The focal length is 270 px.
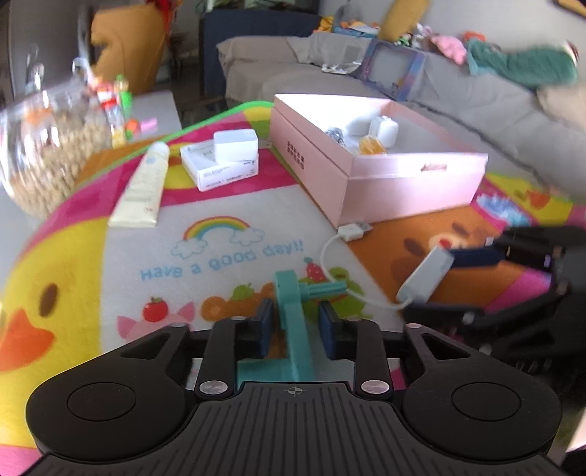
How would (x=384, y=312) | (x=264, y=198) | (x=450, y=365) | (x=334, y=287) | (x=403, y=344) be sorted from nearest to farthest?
(x=450, y=365), (x=403, y=344), (x=334, y=287), (x=384, y=312), (x=264, y=198)

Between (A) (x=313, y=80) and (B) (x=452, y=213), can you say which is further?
(A) (x=313, y=80)

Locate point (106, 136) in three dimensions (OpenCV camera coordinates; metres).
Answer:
(-0.385, -0.218, 0.440)

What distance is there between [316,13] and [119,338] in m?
2.713

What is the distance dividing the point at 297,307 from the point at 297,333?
0.050 feet

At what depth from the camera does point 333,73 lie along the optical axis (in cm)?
130.5

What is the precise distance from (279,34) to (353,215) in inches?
88.46

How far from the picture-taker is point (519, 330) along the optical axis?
0.329ft

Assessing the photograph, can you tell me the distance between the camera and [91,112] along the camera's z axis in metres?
0.406

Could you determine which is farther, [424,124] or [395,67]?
[395,67]

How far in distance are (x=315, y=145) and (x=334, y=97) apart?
0.162m

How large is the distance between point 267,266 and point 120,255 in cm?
12.0

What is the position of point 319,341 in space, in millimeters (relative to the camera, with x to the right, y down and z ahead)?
(16, 59, 154)

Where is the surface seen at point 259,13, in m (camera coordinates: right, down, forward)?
(-0.260, -1.798, 1.584)

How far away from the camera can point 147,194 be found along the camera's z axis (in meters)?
0.230

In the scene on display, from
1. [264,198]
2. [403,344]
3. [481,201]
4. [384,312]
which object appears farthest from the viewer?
[481,201]

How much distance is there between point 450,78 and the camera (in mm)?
878

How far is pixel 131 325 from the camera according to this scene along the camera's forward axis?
14.9 centimetres

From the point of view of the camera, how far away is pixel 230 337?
3.29 inches

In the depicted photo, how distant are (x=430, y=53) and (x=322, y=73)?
57.1 centimetres

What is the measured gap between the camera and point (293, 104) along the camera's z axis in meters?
0.331

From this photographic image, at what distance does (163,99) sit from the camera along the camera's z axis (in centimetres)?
100.1

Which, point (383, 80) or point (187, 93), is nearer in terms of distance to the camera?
point (383, 80)
